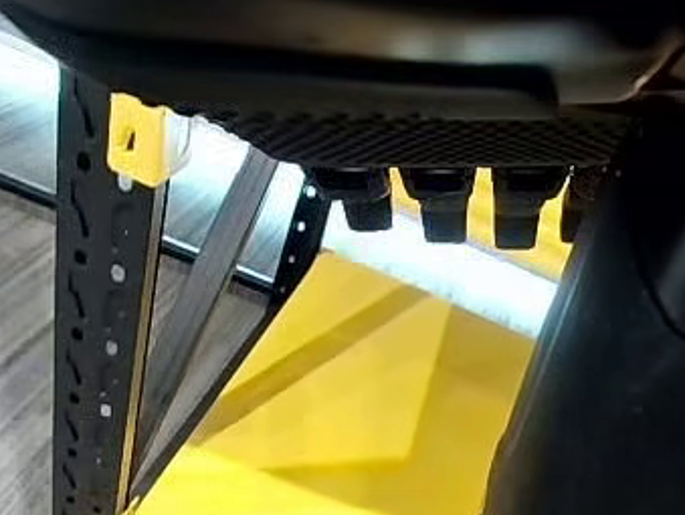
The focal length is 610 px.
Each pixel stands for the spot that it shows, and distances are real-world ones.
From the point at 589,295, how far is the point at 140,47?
0.046 meters

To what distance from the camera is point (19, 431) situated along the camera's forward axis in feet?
2.368

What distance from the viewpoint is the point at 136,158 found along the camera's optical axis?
35.8 centimetres

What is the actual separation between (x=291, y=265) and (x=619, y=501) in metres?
0.881

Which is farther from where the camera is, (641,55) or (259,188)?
(259,188)

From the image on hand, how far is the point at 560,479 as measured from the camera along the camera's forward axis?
0.061m

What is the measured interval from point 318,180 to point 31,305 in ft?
2.725

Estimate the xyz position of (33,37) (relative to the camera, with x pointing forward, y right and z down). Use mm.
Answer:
(64, -26, -19)

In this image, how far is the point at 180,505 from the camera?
532 millimetres

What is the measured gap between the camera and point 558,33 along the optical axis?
4.9 cm

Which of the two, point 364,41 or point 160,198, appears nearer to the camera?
point 364,41

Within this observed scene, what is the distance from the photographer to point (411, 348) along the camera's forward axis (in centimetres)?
74.7

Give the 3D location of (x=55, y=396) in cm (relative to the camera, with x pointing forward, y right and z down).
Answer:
(47.0, -18.7, 9.6)

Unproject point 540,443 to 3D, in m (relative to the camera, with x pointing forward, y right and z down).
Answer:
(0.063, 0.021, 0.020)

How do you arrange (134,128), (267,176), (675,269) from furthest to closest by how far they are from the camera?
(267,176)
(134,128)
(675,269)

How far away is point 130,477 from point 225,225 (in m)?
0.220

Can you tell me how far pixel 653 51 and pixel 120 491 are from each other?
508mm

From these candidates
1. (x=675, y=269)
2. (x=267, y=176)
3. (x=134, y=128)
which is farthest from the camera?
(x=267, y=176)

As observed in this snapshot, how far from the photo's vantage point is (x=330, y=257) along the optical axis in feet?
2.916

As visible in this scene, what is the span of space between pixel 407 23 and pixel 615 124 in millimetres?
25

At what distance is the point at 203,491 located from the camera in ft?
1.783

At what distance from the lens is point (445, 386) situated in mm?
697
